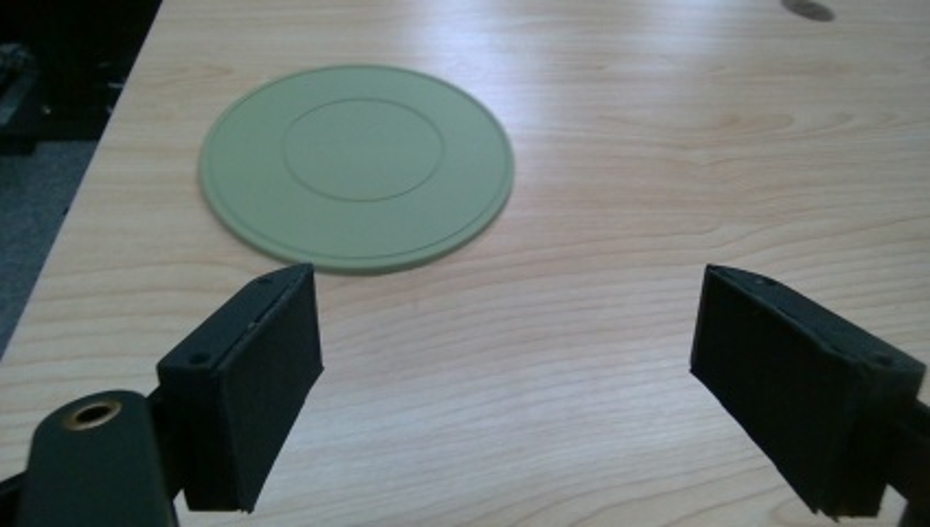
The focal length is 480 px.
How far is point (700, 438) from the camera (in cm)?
17.8
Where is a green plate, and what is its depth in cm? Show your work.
Position in the image: (356, 159)
Edge pixels: (200, 170), (512, 170)
Apparent size = 512 - 200 = 312 px
Physical size ≈ 15.4 cm
Depth = focal length * physical size / apparent size = 480 * 15.4 / 312 = 23.7 cm
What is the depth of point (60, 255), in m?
0.196
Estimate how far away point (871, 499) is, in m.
0.064
